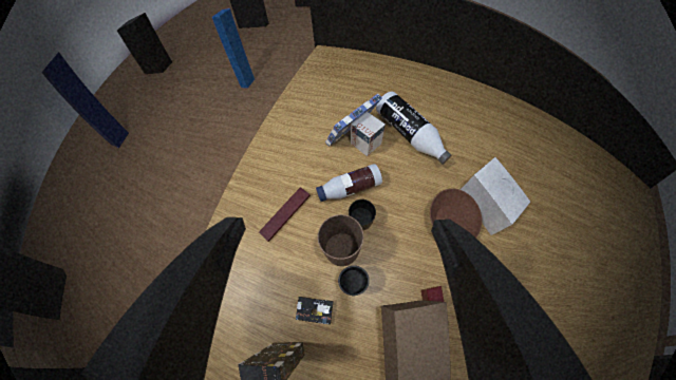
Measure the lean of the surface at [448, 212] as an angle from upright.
90°
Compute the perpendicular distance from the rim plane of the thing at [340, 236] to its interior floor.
4.1 inches
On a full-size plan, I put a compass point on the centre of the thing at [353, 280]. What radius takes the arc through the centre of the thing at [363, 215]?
4.8 inches
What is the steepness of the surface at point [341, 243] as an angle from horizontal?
0°
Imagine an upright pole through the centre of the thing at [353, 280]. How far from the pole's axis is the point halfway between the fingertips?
0.7 inches
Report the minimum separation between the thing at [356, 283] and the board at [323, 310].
1.0 inches
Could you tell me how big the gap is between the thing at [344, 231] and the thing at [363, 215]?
0.5 inches
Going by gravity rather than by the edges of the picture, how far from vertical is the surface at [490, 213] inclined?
0°
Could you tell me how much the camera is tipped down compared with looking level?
65°
